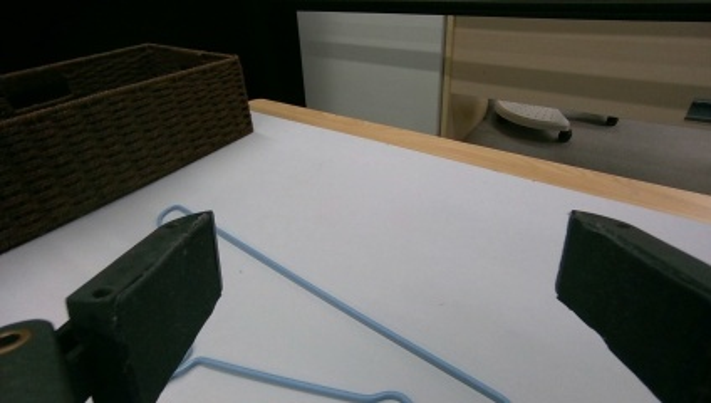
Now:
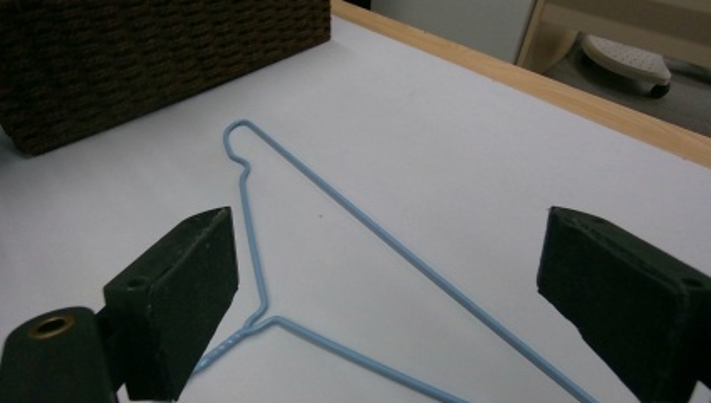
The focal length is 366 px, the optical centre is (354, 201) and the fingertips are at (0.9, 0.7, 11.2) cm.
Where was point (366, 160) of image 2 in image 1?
[282, 221]
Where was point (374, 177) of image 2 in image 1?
[289, 234]
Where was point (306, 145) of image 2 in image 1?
[230, 217]
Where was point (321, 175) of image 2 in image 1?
[242, 239]
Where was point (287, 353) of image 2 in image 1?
[212, 387]
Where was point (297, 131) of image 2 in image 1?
[223, 208]
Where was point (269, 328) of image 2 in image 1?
[193, 368]
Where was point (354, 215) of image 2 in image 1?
[271, 267]
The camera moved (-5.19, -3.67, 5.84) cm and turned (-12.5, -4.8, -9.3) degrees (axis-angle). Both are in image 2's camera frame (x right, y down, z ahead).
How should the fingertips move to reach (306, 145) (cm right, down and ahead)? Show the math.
Same point in image 1: (230, 217)
Lens distortion: small
Without the rotation = (230, 217) rotated by (12.5, 4.8, 9.3) degrees = (267, 120)
Parallax in x = 267 - 306 = -39 px
Pixels from centre = 267 - 354 = -87 px
Depth = (focal length × move right - pixels from centre × move ahead) / parallax = (366 × (-5.19) - (-87) × 5.84) / (-39) = (-1899.54 - (-508.08)) / (-39) = -1391.46 / (-39) = 35.7 cm
Right of the camera = (x - centre x) × depth / focal length = (306 - 354) × 35.7 / 366 = -4.7 cm
Down from the camera = (y - centre y) × depth / focal length = (145 - 201) × 35.7 / 366 = -5.5 cm
From the fingertips = (right, down, depth) - fingertips = (-4.7, -5.5, 35.7) - (0.9, 0.7, 11.2) = (-5.6, -6.2, 24.5) cm
Is that point where the fingertips would close? no
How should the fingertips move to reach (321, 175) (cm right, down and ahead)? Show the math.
Same point in image 1: (242, 239)
Lens distortion: small
Without the rotation = (242, 239) rotated by (12.5, 4.8, 9.3) degrees = (276, 143)
Parallax in x = 276 - 321 = -45 px
Pixels from centre = 276 - 354 = -78 px
Depth = (focal length × move right - pixels from centre × move ahead) / parallax = (366 × (-5.19) - (-78) × 5.84) / (-45) = (-1899.54 - (-455.52)) / (-45) = -1444.02 / (-45) = 32.1 cm
Right of the camera = (x - centre x) × depth / focal length = (321 - 354) × 32.1 / 366 = -2.9 cm
Down from the camera = (y - centre y) × depth / focal length = (175 - 201) × 32.1 / 366 = -2.3 cm
From the fingertips = (right, down, depth) - fingertips = (-2.9, -2.3, 32.1) - (0.9, 0.7, 11.2) = (-3.8, -3.0, 20.9) cm
Is that point where the fingertips would close? no
